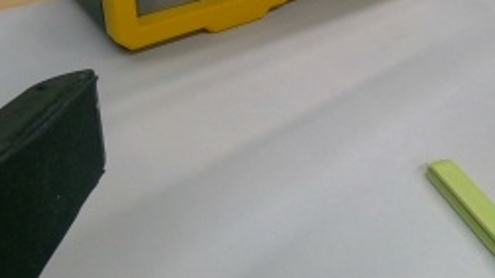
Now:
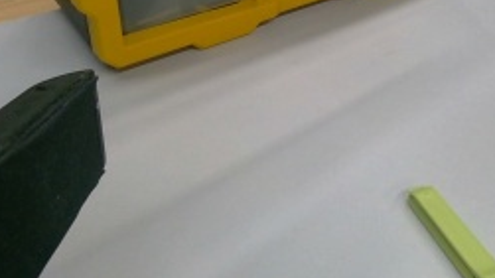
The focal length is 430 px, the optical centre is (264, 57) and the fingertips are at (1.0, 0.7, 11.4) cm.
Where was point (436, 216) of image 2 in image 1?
[456, 187]
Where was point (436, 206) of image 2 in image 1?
[456, 177]
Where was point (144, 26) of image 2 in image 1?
[158, 8]
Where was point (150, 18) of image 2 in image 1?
[163, 1]
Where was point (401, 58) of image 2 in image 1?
[411, 41]
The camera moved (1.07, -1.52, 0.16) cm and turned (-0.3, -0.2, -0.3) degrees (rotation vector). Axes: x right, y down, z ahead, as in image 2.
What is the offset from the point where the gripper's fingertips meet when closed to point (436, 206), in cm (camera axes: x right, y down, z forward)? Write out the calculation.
Match in image 1: (456, 177)
Lens distortion: small
With the camera's turn undone = (456, 177) rotated by (0.3, 0.2, 0.3) degrees = (457, 176)
Shift in y = 176 − 206 = -30 px
Pixels from centre = 176 − 57 = 119 px
Depth = (focal length × move down − pixels from centre × move ahead) ÷ shift = (430 × (-1.52) − 119 × 0.16) ÷ (-30) = (-653.6 − 19.04) ÷ (-30) = -672.64 ÷ (-30) = 22.4 cm
Right of the camera = (x − centre x) × depth ÷ focal length = (436 − 264) × 22.4 ÷ 430 = 9.0 cm
Down from the camera = (y − centre y) × depth ÷ focal length = (206 − 57) × 22.4 ÷ 430 = 7.8 cm
Offset = (right, down, depth) − fingertips = (9.0, 7.8, 22.4) − (1.0, 0.7, 11.4) = (8.0, 7.1, 11.0) cm
Would the fingertips close on that exact spot? no
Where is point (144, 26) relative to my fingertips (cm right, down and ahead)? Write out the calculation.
Match in image 1: (158, 8)
Lens distortion: small
With the camera's turn undone = (158, 8) rotated by (0.3, 0.2, 0.3) degrees = (160, 5)
Shift in y = 5 − 26 = -21 px
Pixels from centre = 5 − 57 = -52 px
Depth = (focal length × move down − pixels from centre × move ahead) ÷ shift = (430 × (-1.52) − (-52) × 0.16) ÷ (-21) = (-653.6 − (-8.32)) ÷ (-21) = -645.28 ÷ (-21) = 30.7 cm
Right of the camera = (x − centre x) × depth ÷ focal length = (144 − 264) × 30.7 ÷ 430 = -8.6 cm
Down from the camera = (y − centre y) × depth ÷ focal length = (26 − 57) × 30.7 ÷ 430 = -2.2 cm
Offset = (right, down, depth) − fingertips = (-8.6, -2.2, 30.7) − (1.0, 0.7, 11.4) = (-9.6, -2.9, 19.3) cm
Would the fingertips close on that exact spot? no
